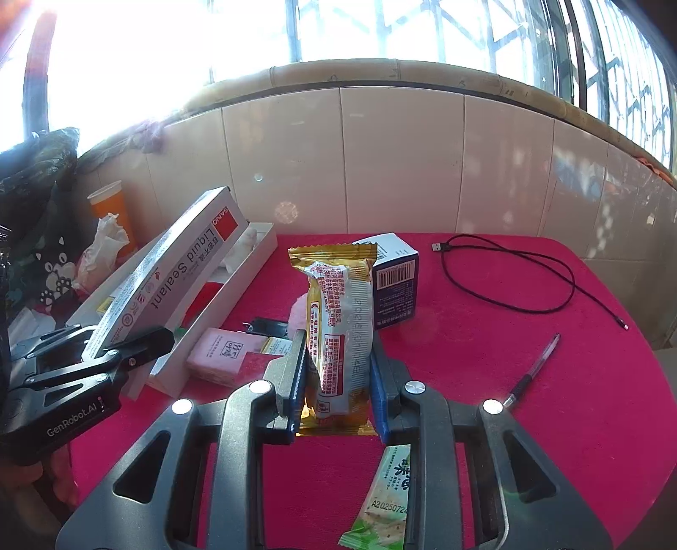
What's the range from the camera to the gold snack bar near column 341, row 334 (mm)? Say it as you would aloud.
ninety-six millimetres
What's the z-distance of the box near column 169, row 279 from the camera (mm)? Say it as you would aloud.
one hundred fifty-one millimetres
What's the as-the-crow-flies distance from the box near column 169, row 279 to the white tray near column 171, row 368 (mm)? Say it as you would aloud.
one hundred millimetres
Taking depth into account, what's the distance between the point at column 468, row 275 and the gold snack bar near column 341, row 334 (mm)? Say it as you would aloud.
two hundred ninety-two millimetres
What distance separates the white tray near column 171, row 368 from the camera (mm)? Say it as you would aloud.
one hundred ninety-four millimetres
